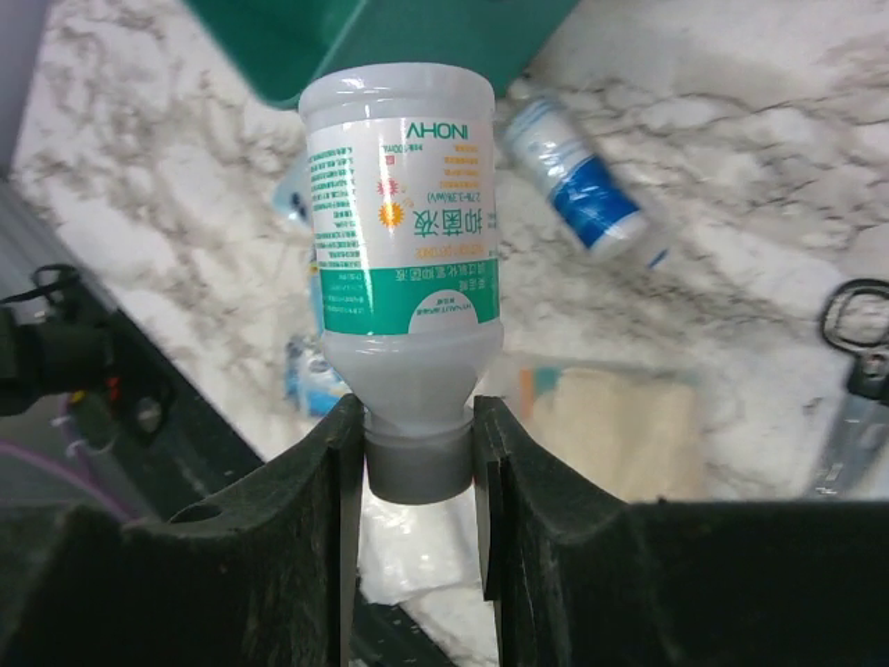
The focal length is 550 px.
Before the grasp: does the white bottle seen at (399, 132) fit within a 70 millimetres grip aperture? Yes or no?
Yes.

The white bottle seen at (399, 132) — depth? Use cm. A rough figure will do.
Looks like 11 centimetres.

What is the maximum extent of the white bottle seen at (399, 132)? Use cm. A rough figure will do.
10 centimetres, roughly.

